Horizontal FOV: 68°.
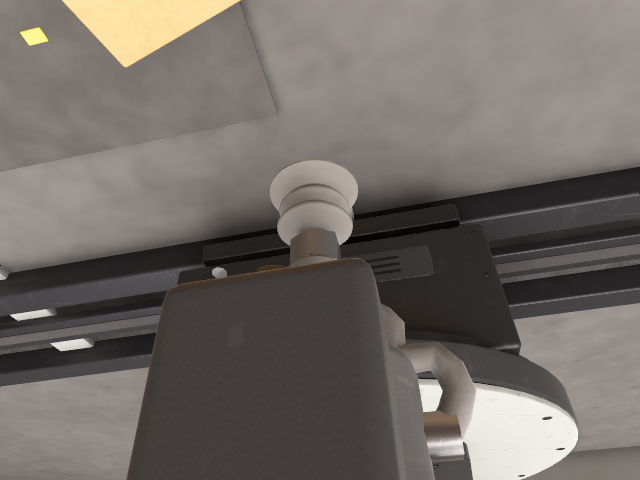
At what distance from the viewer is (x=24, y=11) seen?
14.60 inches

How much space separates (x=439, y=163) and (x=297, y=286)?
0.474 meters

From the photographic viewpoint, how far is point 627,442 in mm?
1337

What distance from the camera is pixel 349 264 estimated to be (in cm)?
6.6

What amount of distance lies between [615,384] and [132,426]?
107.2 cm

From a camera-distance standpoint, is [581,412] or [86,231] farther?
[581,412]

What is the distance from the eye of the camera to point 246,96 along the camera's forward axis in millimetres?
436

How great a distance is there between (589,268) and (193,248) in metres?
0.544

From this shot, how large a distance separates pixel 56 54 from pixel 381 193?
1.117ft

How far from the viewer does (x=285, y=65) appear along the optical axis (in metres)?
0.418

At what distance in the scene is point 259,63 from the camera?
1.348 ft

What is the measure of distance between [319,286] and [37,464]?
1599 millimetres

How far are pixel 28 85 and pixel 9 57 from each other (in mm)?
27

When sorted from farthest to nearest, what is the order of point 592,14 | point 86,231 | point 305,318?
point 86,231, point 592,14, point 305,318

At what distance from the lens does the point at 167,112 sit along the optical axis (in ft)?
1.464

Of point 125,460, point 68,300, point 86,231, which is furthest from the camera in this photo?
point 125,460

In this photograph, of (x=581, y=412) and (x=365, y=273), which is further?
(x=581, y=412)

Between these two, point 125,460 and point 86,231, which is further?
point 125,460

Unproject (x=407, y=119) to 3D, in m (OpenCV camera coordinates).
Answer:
(0.086, -0.118, 0.467)

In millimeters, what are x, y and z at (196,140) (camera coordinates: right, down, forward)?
(-124, -100, 478)

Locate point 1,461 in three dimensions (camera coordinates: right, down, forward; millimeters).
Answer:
(-858, 597, 1287)

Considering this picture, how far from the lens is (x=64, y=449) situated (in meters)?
1.224

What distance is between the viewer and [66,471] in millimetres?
1381
